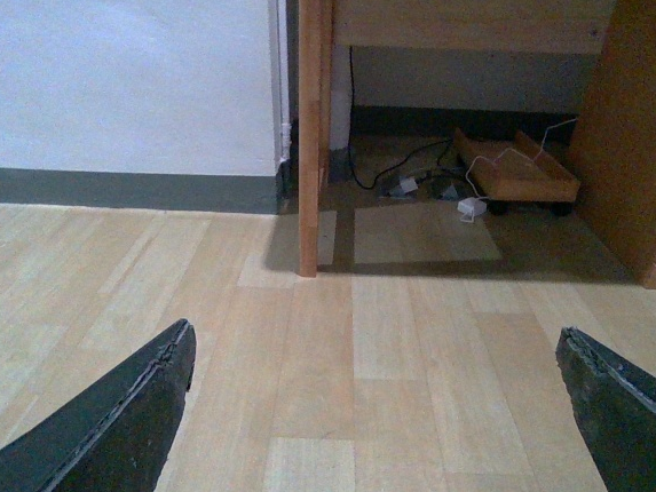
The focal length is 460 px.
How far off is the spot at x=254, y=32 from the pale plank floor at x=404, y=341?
29.6 in
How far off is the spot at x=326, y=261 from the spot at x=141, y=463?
38.5 in
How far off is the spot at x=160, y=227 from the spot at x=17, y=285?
13.4 in
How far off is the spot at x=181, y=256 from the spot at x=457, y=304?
24.7 in
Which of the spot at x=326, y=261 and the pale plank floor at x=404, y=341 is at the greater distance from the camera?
the spot at x=326, y=261
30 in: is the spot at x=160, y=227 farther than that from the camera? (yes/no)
yes
